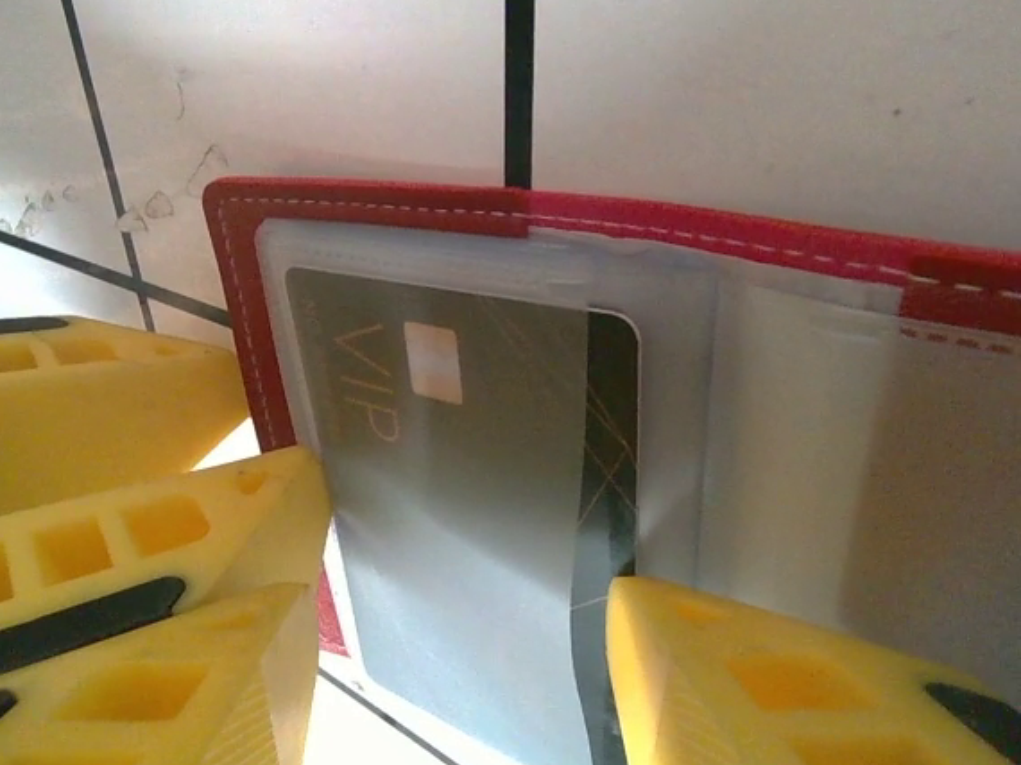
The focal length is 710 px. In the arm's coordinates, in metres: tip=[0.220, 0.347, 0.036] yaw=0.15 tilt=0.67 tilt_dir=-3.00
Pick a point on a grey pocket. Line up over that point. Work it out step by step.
Grey pocket: pixel (878, 457)
Where the gripper would land: (516, 562)
Gap right in the image ≈ 0.039 m
Gap up in the image ≈ 0.030 m
Image right, in the arm's axes = (cos(yaw), sin(yaw)) = (cos(0.15), sin(0.15)) = (0.989, 0.149)
Image up, in the arm's axes = (-sin(yaw), cos(yaw)) = (-0.149, 0.989)
Move = gap right × image right + gap up × image up = 0.039 × (0.989, 0.149) + 0.030 × (-0.149, 0.989) = (0.034, 0.035) m
New position = tip + move = (0.220, 0.347) + (0.034, 0.035) = (0.254, 0.382) m
Length of the move = √(0.034² + 0.035²) = 0.049 m
Already lined up (within 0.02 m)? 0.049 ≥ 0.02, so no
